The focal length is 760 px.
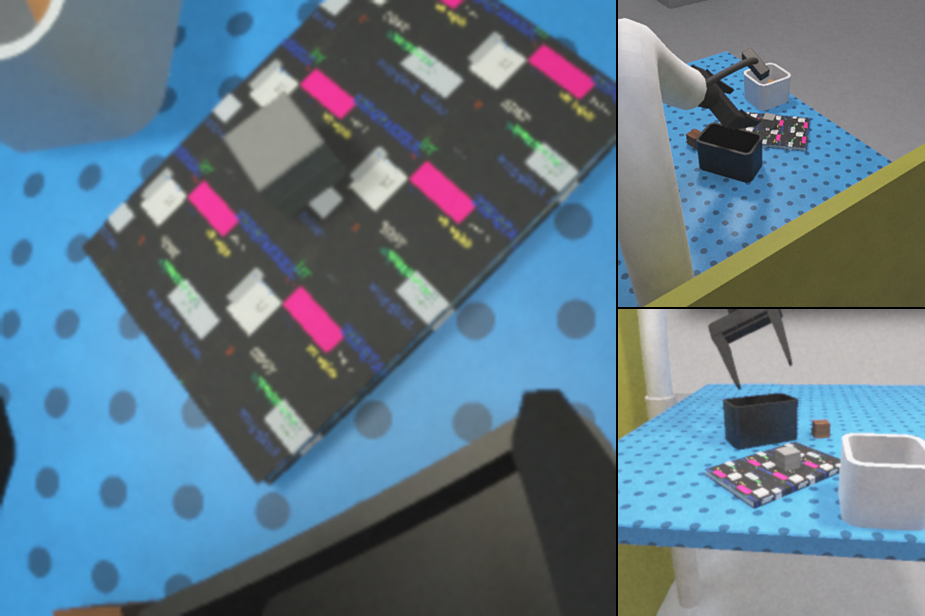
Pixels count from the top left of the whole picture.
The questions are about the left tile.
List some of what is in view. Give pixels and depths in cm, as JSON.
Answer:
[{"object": "book", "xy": [381, 243], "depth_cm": 27.2}, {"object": "block", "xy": [284, 154], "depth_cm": 26.1}]

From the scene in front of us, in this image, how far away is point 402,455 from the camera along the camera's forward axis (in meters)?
0.26

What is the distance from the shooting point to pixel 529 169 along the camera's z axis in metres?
0.26

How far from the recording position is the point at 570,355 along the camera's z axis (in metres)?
0.25

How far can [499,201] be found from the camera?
260 mm

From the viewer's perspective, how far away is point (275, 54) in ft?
1.01

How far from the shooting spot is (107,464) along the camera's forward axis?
0.30m

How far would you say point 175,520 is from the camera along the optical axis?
0.28 meters
